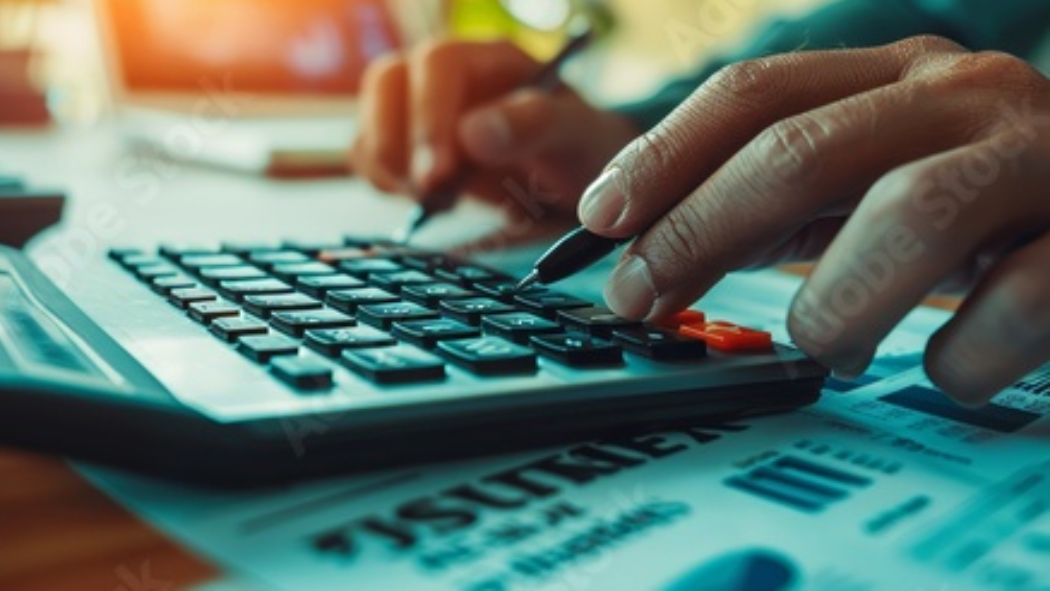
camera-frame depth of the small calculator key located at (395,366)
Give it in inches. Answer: 11.4 inches
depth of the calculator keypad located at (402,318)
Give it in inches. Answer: 12.9 inches
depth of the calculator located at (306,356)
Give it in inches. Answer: 12.0 inches
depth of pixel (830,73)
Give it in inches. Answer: 14.0 inches
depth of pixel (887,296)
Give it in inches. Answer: 12.0 inches
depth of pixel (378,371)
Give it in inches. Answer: 11.4 inches
